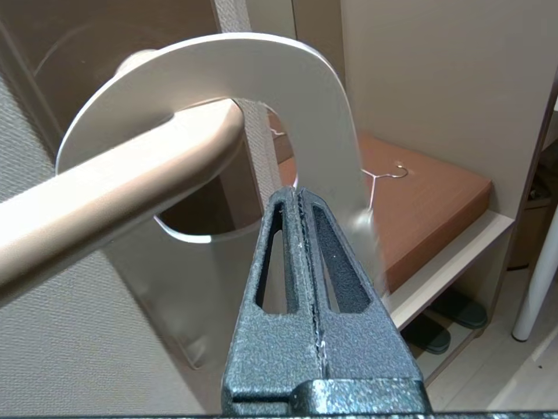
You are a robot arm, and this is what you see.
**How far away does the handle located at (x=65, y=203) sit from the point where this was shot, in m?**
0.083 m

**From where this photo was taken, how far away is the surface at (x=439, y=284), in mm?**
751 mm

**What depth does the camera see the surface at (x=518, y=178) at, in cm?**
80.2 cm

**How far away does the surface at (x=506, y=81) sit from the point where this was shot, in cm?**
72.3 cm

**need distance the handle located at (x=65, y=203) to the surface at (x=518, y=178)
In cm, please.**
90.1 cm

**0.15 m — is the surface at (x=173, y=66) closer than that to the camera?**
Yes

